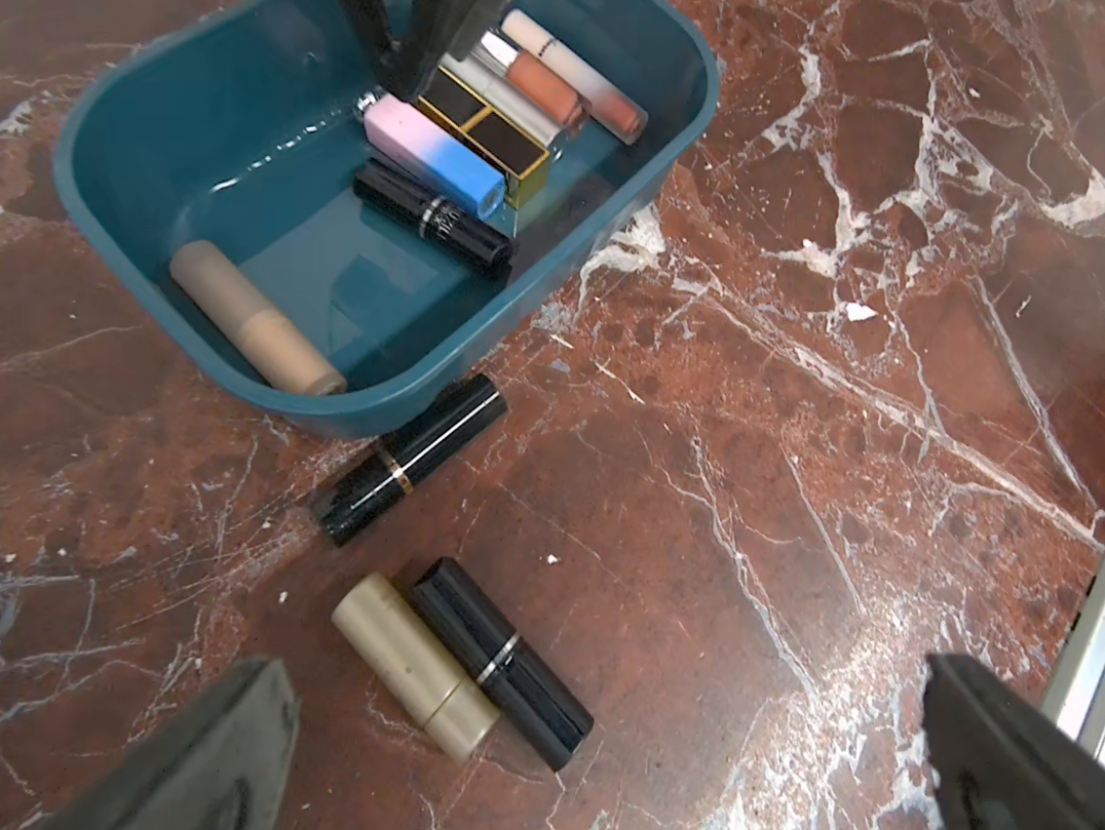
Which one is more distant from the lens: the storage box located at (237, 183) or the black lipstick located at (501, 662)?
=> The storage box is more distant.
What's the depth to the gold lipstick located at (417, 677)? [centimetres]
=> I'd estimate 21.9 centimetres.
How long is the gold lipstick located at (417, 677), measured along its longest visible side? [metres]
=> 0.065 metres.
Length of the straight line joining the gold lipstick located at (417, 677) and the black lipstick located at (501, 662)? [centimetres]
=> Looks like 2.8 centimetres.
